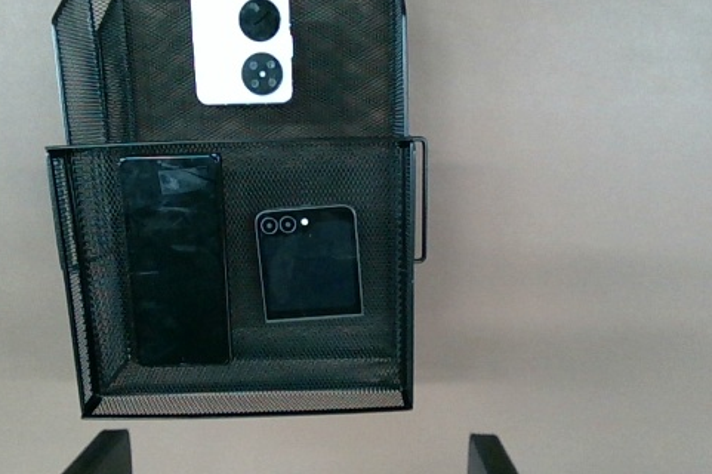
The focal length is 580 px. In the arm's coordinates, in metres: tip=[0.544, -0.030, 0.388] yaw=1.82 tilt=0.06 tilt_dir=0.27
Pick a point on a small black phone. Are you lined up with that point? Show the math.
Small black phone: pixel (308, 264)
Spot straight below the gripper: (323, 264)
Gap right in the picture ~ -0.010 m
Gap up in the picture ~ 0.000 m
Picture right, in the arm's axes = (cos(yaw), sin(yaw)) = (cos(1.82), sin(1.82)) = (-0.247, 0.969)
Picture up, in the arm's axes = (-sin(yaw), cos(yaw)) = (-0.969, -0.247)
Move = gap right * picture right + gap up * picture up = -0.010 * (-0.247, 0.969) + 0.000 * (-0.969, -0.247) = (0.002, -0.010) m
New position = tip + move = (0.544, -0.030) + (0.002, -0.010) = (0.546, -0.040) m
Length of the move = sqrt(0.002**2 + (-0.010)**2) = 0.010 m
Lined up (within 0.02 m)? 0.010 < 0.02, so yes
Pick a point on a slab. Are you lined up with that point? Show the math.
Slab: pixel (175, 259)
Spot straight below the gripper: (323, 264)
Gap right in the picture ~ -0.108 m
Gap up in the picture ~ 0.002 m
Picture right, in the arm's axes = (cos(yaw), sin(yaw)) = (cos(1.82), sin(1.82)) = (-0.247, 0.969)
Picture up, in the arm's axes = (-sin(yaw), cos(yaw)) = (-0.969, -0.247)
Move = gap right * picture right + gap up * picture up = -0.108 * (-0.247, 0.969) + 0.002 * (-0.969, -0.247) = (0.025, -0.105) m
New position = tip + move = (0.544, -0.030) + (0.025, -0.105) = (0.569, -0.135) m
Length of the move = sqrt(0.025**2 + (-0.105)**2) = 0.108 m
Lined up (within 0.02 m)? 0.108 >= 0.02, so no
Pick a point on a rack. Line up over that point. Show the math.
Rack: pixel (237, 400)
Spot straight below the gripper: (323, 264)
Gap right in the picture ~ -0.067 m
Gap up in the picture ~ -0.108 m
Picture right, in the arm's axes = (cos(yaw), sin(yaw)) = (cos(1.82), sin(1.82)) = (-0.247, 0.969)
Picture up, in the arm's axes = (-sin(yaw), cos(yaw)) = (-0.969, -0.247)
Move = gap right * picture right + gap up * picture up = -0.067 * (-0.247, 0.969) + (-0.108) * (-0.969, -0.247) = (0.121, -0.038) m
New position = tip + move = (0.544, -0.030) + (0.121, -0.038) = (0.665, -0.068) m
Length of the move = sqrt(0.121**2 + (-0.038)**2) = 0.127 m
Lined up before moving (within 0.02 m)? 0.127 >= 0.02, so no
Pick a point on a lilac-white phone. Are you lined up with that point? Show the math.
Lilac-white phone: pixel (243, 46)
Spot straight below the gripper: (323, 264)
Gap right in the picture ~ -0.059 m
Gap up in the picture ~ 0.157 m
Picture right, in the arm's axes = (cos(yaw), sin(yaw)) = (cos(1.82), sin(1.82)) = (-0.247, 0.969)
Picture up, in the arm's axes = (-sin(yaw), cos(yaw)) = (-0.969, -0.247)
Move = gap right * picture right + gap up * picture up = -0.059 * (-0.247, 0.969) + 0.157 * (-0.969, -0.247) = (-0.138, -0.096) m
New position = tip + move = (0.544, -0.030) + (-0.138, -0.096) = (0.406, -0.126) m
Length of the move = sqrt((-0.138)**2 + (-0.096)**2) = 0.168 m
Lined up (within 0.02 m)? 0.168 >= 0.02, so no
